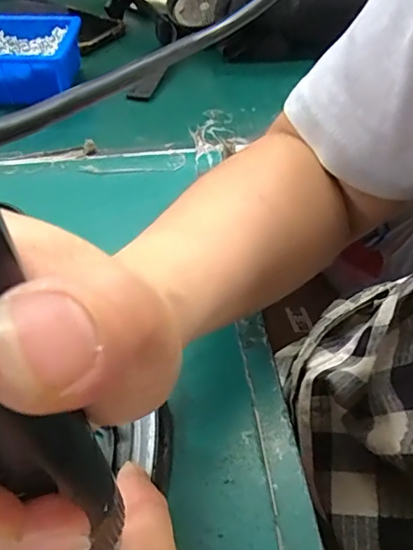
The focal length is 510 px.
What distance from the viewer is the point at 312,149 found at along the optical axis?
11.13 inches

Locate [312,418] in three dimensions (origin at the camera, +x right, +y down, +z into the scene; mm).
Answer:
(82, 113, 397)

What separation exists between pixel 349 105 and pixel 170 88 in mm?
305

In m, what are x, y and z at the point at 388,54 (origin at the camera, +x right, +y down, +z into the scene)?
(0.085, -0.103, 0.247)

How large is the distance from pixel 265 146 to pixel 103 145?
20.7 cm

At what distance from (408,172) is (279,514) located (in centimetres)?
18.4

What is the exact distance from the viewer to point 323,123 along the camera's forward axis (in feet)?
0.91

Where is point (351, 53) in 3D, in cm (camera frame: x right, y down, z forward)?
(7.3, -11.1, 26.4)

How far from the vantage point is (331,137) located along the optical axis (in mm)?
274

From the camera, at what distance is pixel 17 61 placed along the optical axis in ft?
1.54

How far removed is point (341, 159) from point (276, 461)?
16.0 cm

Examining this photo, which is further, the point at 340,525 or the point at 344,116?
the point at 340,525

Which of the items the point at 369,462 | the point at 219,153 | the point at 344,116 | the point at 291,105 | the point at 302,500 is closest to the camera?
the point at 302,500

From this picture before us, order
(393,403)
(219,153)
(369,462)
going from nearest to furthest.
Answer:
(393,403) < (369,462) < (219,153)

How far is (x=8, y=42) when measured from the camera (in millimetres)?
537

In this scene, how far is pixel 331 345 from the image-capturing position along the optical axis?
47.3 centimetres

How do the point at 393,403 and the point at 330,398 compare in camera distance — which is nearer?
the point at 393,403

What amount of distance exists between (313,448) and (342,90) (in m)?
0.25

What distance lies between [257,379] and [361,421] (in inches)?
4.42

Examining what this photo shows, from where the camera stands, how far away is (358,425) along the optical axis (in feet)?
1.16

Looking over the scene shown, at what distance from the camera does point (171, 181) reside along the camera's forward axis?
1.394 feet

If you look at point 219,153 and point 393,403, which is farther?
point 219,153

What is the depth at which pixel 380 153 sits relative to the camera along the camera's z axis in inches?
10.44
